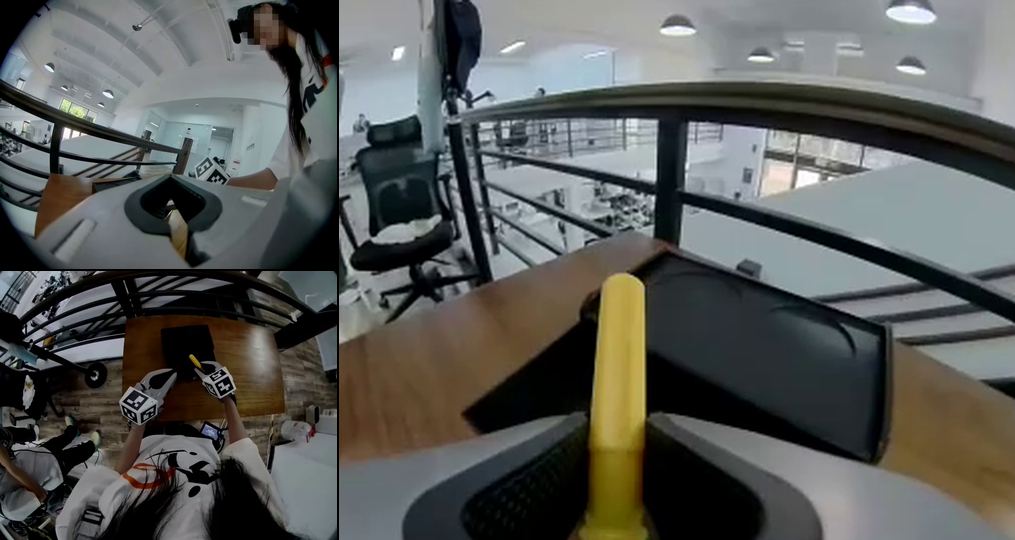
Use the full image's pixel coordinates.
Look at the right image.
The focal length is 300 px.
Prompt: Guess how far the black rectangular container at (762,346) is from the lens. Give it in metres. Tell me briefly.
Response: Along the camera's viewing axis, the black rectangular container at (762,346) is 0.242 metres out.

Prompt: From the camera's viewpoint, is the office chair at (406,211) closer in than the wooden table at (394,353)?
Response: no

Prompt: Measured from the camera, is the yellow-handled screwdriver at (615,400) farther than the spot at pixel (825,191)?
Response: no

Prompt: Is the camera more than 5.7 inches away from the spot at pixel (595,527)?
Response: no

